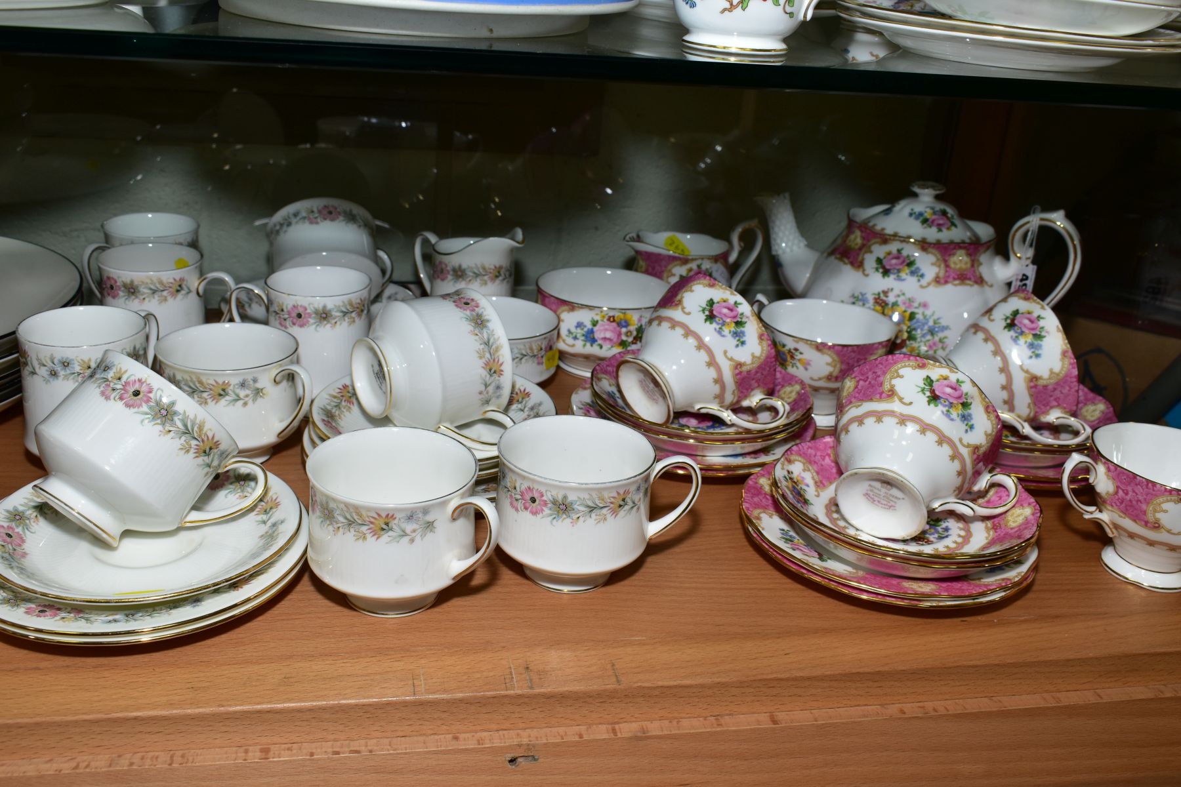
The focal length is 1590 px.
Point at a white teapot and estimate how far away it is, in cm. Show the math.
Pixel: (912, 264)
Edge pixels: (773, 252), (1077, 274)
Size in the image = √((1077 − 773)² + (274 − 252)²) = 305 px
Physical size ≈ 20.6 cm
Distance = focal length × physical size ÷ size in the image = 1590 × 20.6 ÷ 305 = 107.4 cm
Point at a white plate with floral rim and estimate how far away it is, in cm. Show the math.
Pixel: (862, 576)
Edge pixels: (744, 515), (1021, 583)
Size in the image = √((1021 − 744)² + (583 − 515)²) = 285 px
Physical size ≈ 15.9 cm
Distance = focal length × physical size ÷ size in the image = 1590 × 15.9 ÷ 285 = 88.7 cm
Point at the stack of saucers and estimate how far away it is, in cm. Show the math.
Pixel: (884, 562)
Edge pixels: (742, 505), (1033, 576)
Size in the image = √((1033 − 742)² + (576 − 505)²) = 300 px
Physical size ≈ 16.7 cm
Distance = focal length × physical size ÷ size in the image = 1590 × 16.7 ÷ 300 = 88.5 cm
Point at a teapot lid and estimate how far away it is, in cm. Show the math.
Pixel: (924, 217)
Edge pixels: (861, 220), (979, 236)
Size in the image = √((979 − 861)² + (236 − 220)²) = 119 px
Physical size ≈ 8.1 cm
Distance = focal length × physical size ÷ size in the image = 1590 × 8.1 ÷ 119 = 108.2 cm
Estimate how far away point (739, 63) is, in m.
0.847
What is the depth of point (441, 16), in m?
0.832
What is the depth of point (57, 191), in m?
1.165
